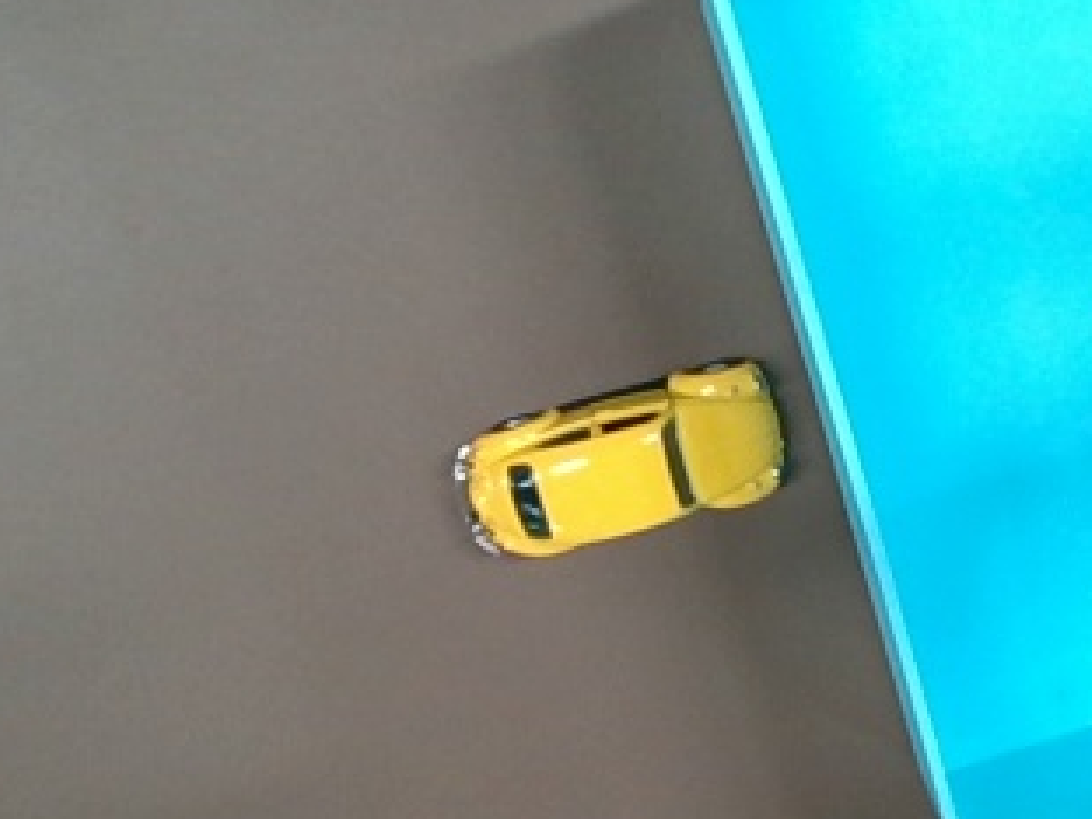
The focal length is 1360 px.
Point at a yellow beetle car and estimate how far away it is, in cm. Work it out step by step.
Position in the image: (614, 463)
Endpoints: (468, 505), (778, 421)
Apparent span = sqrt((778 - 468)^2 + (505 - 421)^2) = 321 px
True span ≈ 10.9 cm
Depth = focal length * true span / apparent span = 1360 * 10.9 / 321 = 46.2 cm
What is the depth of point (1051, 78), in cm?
44.4
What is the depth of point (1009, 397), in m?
0.476
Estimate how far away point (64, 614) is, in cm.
46.4
